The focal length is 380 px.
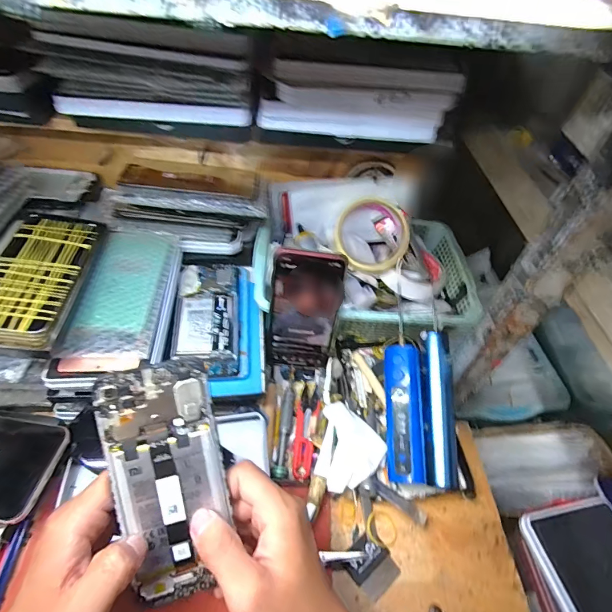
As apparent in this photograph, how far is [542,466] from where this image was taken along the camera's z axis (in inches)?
19.34

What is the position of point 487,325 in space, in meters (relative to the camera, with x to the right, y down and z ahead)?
(0.165, 0.018, 0.346)

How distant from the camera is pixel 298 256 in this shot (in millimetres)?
378

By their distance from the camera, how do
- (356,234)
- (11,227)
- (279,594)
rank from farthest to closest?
(356,234)
(11,227)
(279,594)

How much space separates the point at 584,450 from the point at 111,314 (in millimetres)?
601

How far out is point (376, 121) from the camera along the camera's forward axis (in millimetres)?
378

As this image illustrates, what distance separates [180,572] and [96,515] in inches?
2.78

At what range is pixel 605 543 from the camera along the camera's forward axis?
37.0cm

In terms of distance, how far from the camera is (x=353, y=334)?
0.469 m

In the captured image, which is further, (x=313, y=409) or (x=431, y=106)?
(x=313, y=409)

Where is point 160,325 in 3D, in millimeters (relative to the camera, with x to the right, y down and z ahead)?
(-148, 20, 387)

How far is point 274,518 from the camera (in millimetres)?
255

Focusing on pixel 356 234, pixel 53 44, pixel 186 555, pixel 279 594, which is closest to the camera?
pixel 279 594

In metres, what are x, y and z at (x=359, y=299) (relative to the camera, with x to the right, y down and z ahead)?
(0.064, -0.008, 0.456)

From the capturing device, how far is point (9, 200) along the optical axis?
0.398 metres

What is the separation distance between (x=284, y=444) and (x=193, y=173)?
331mm

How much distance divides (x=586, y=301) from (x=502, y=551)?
24.2cm

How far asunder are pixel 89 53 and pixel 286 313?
28.8 centimetres

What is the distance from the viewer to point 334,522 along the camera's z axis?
0.353 m

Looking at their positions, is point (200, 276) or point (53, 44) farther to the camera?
point (200, 276)

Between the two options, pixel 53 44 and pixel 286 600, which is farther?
pixel 53 44

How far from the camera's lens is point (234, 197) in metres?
0.433

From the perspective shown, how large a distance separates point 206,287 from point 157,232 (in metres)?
0.086
